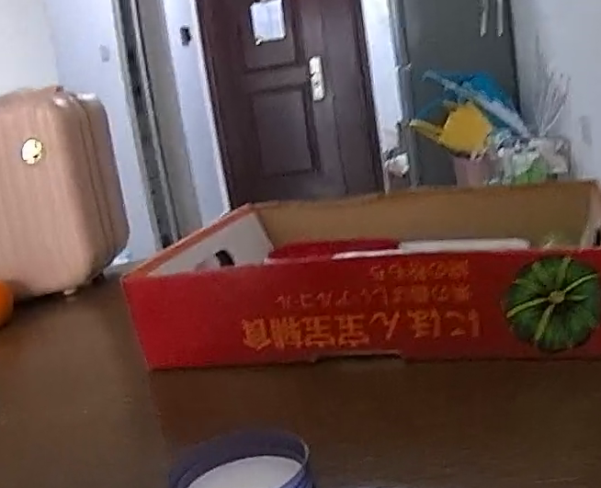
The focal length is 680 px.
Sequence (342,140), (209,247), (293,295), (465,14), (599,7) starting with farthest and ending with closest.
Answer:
(342,140)
(465,14)
(599,7)
(209,247)
(293,295)

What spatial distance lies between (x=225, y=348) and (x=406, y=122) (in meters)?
2.896

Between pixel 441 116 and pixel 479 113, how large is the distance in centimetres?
31.3

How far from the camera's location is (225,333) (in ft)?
1.496

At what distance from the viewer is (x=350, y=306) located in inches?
16.47

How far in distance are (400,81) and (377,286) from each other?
9.856ft

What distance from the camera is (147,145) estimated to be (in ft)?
13.212

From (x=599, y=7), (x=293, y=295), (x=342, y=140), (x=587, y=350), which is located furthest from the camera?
(x=342, y=140)

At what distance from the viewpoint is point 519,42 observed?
9.656ft

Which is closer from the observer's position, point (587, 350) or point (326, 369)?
point (587, 350)

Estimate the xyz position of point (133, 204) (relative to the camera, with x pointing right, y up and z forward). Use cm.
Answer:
(-90.9, 24.5, 368.4)

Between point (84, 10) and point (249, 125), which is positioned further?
point (249, 125)

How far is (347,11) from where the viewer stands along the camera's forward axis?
4.783m

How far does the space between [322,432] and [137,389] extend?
169 millimetres

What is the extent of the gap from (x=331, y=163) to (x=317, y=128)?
0.926 feet

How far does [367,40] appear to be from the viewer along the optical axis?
4.805m

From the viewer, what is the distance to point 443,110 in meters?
3.050

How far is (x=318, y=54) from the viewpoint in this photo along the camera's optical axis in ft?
16.047

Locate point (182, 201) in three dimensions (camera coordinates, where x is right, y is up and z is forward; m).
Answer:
(-0.760, 0.292, 4.390)

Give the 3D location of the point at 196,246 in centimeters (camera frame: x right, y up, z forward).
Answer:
(-8.6, 0.0, 56.6)

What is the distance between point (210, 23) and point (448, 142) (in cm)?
272.9

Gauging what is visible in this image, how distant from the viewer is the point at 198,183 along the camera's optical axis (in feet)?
15.301
